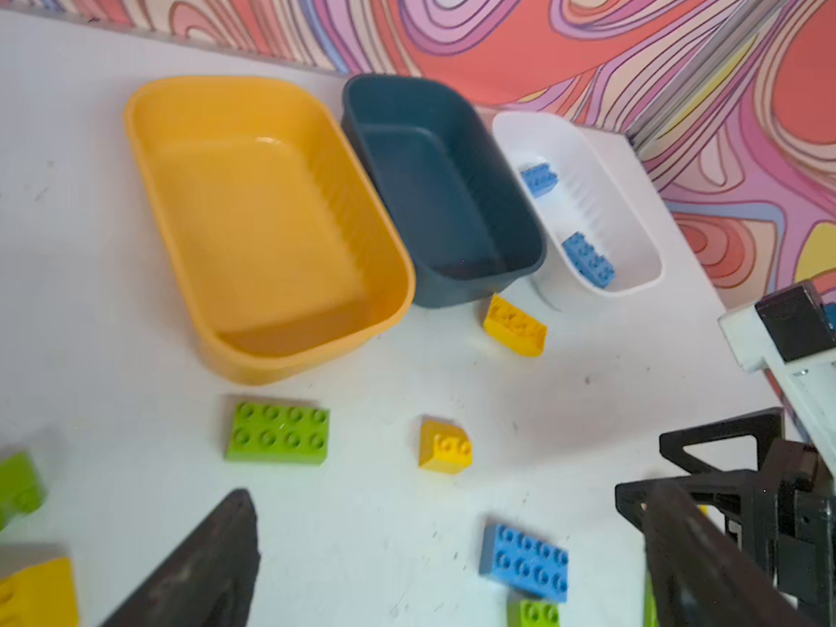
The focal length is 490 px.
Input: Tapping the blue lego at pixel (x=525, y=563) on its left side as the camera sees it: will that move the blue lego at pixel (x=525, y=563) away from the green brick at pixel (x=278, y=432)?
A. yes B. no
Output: A.
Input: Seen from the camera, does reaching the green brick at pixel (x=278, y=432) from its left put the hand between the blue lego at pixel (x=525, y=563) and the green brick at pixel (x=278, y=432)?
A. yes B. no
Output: B.
